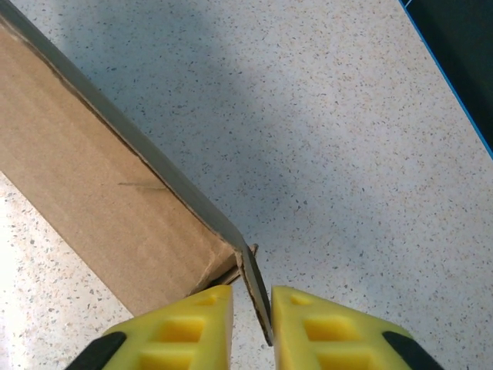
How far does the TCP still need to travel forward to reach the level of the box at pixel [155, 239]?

approximately 3.2 cm

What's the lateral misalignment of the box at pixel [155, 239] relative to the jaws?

3.9 cm left

